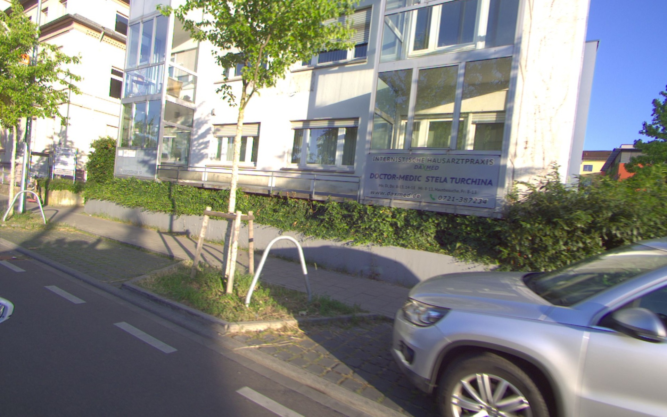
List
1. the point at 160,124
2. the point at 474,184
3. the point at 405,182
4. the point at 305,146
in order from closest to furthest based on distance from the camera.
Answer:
the point at 474,184 < the point at 405,182 < the point at 305,146 < the point at 160,124

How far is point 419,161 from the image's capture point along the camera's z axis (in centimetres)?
717

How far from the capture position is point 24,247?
7177 millimetres

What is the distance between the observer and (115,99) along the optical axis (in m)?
21.8

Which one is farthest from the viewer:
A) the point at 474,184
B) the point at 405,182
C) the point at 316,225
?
the point at 316,225

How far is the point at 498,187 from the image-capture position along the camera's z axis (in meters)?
6.41

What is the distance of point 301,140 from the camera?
36.8ft

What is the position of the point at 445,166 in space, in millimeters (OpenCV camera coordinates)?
(2213, -989, 6885)

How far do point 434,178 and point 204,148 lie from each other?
31.1 ft

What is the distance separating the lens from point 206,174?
1288cm

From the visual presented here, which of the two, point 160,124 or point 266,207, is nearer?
point 266,207

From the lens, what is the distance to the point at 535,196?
22.2ft

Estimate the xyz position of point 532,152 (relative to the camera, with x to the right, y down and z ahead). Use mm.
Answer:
(4211, -1351, 7307)

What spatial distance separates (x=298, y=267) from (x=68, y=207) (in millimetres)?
14084

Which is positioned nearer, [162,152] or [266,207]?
[266,207]

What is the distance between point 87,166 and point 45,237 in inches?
442

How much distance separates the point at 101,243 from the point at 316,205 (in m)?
5.35

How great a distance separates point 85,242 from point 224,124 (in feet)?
20.1

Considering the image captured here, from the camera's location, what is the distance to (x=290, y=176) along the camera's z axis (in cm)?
1081

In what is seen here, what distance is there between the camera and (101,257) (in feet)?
22.8

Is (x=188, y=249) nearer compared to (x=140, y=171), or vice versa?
(x=188, y=249)

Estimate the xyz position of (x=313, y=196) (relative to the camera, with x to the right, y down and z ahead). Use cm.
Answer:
(-55, -53, 864)

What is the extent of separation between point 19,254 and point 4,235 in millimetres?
2328
